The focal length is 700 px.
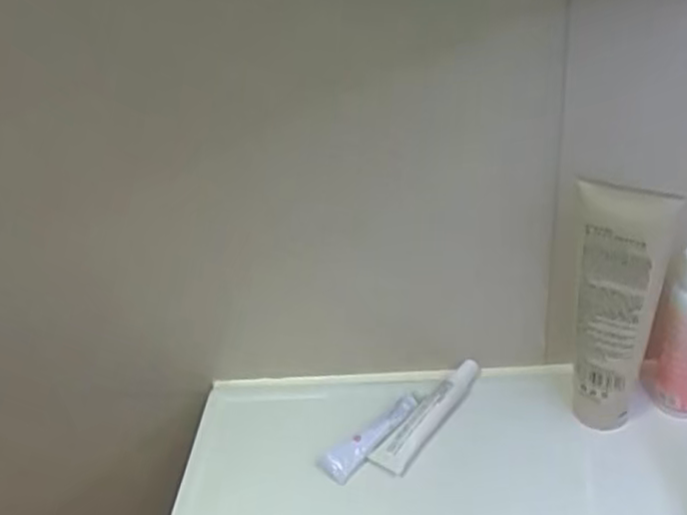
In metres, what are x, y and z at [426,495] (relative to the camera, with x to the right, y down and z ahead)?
(0.068, 0.193, 0.565)

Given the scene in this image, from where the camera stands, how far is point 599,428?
0.603 meters

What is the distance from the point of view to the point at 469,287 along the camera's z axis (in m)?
0.637

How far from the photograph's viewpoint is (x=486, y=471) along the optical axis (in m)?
0.578

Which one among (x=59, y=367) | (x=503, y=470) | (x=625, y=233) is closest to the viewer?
(x=625, y=233)

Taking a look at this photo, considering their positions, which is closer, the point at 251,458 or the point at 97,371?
the point at 251,458

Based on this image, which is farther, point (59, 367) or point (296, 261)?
point (59, 367)

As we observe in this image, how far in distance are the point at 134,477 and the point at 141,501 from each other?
25 mm

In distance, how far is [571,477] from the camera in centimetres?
56.8

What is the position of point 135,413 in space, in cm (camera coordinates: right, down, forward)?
(-20.3, 15.3, 68.8)

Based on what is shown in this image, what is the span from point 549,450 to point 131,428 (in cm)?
39.6

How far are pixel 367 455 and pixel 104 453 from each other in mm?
277

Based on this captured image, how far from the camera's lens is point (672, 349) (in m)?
0.584

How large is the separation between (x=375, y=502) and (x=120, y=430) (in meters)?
0.277

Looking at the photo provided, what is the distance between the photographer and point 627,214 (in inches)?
19.86

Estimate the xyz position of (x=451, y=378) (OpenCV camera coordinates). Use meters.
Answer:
(0.100, 0.112, 0.646)

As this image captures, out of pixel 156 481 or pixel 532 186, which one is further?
pixel 156 481

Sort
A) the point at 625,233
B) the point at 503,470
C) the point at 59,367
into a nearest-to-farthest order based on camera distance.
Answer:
the point at 625,233
the point at 503,470
the point at 59,367

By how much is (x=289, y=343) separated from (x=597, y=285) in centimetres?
28.5

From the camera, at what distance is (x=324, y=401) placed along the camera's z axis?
65.7 cm

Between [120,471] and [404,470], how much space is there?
0.971 ft

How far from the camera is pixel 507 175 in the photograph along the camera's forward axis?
542 mm

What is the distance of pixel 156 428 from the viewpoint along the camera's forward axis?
2.266 ft
